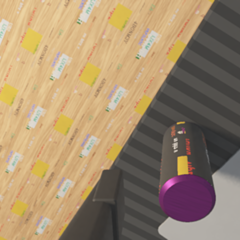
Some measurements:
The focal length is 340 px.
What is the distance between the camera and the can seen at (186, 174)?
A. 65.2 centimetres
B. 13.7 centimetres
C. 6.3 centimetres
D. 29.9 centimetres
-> D
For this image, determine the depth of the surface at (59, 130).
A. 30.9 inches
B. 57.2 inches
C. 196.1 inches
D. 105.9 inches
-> B
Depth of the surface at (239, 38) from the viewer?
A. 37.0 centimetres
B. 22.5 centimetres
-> A
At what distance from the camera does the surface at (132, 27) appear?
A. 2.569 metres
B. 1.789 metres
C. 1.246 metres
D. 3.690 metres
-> C
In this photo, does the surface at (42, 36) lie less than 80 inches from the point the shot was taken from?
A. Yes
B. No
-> A
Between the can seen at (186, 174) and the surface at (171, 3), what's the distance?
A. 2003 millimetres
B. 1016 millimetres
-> B
